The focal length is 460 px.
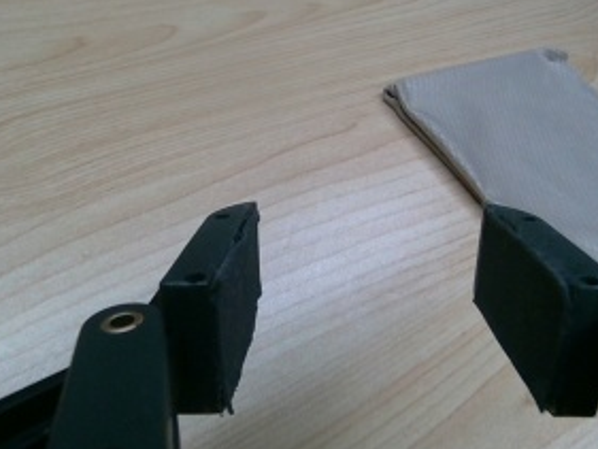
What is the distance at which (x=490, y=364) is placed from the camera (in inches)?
5.91

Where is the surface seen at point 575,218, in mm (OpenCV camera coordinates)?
(119, -3, 191)

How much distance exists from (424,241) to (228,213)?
0.10m

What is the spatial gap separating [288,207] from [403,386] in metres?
0.07

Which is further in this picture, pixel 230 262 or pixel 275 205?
pixel 275 205

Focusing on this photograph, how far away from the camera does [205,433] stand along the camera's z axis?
12.8 cm

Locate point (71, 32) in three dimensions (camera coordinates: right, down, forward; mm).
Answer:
(-106, -90, 218)

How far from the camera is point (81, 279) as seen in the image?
0.15 metres

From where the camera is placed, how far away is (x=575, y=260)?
0.07 metres

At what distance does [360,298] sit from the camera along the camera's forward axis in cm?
15.8

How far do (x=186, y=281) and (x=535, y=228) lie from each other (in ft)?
0.21

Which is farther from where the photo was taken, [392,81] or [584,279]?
[392,81]

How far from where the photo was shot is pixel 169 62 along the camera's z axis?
216mm

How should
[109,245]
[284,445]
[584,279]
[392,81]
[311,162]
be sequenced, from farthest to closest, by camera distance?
[392,81] > [311,162] > [109,245] > [284,445] > [584,279]

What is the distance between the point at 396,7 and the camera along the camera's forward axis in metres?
0.28

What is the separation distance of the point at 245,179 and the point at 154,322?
0.12m

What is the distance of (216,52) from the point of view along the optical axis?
0.740ft

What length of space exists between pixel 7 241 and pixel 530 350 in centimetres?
15.4

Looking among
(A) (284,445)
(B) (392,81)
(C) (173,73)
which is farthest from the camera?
(B) (392,81)

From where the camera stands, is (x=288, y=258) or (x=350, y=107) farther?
(x=350, y=107)

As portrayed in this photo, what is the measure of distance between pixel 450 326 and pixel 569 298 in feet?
0.31

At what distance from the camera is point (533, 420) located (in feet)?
0.46

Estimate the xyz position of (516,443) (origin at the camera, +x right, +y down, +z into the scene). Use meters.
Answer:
(0.065, 0.066, 0.136)
